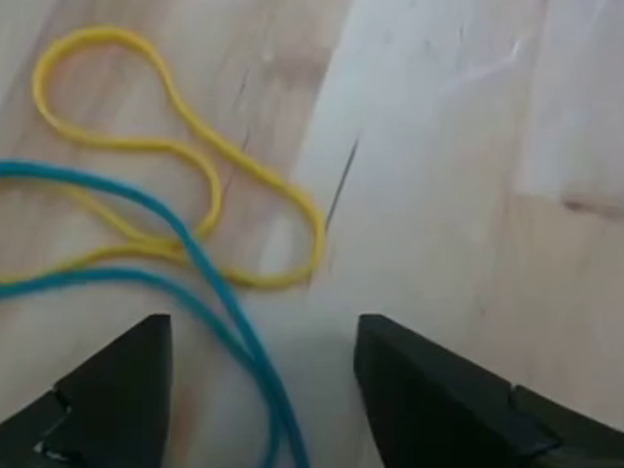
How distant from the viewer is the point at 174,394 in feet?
0.349

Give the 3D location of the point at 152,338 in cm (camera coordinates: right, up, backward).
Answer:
(-2.6, -1.7, -8.9)

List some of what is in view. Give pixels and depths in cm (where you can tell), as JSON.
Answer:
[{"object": "yellow band", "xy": [180, 146]}, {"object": "worktop", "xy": [579, 94], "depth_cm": 14.0}, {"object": "blue band", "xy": [245, 358]}]

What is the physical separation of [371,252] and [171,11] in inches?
3.19

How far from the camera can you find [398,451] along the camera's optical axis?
9.2 centimetres

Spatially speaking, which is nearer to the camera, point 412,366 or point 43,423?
point 43,423

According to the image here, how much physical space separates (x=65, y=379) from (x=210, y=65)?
0.298ft

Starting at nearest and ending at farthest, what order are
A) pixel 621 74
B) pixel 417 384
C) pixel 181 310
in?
pixel 417 384 < pixel 181 310 < pixel 621 74

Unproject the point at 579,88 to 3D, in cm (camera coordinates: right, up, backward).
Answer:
(5.9, 3.3, -14.0)

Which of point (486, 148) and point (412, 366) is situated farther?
point (486, 148)

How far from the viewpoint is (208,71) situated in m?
0.137

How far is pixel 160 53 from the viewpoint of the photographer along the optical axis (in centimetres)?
13.9

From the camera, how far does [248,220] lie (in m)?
0.122

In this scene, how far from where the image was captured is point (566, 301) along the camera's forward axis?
0.119 metres

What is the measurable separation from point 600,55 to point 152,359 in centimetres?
12.4

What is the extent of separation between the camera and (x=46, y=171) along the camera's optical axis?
12.2 cm

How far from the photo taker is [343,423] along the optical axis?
0.107m

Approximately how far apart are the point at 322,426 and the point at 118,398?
4.8 centimetres
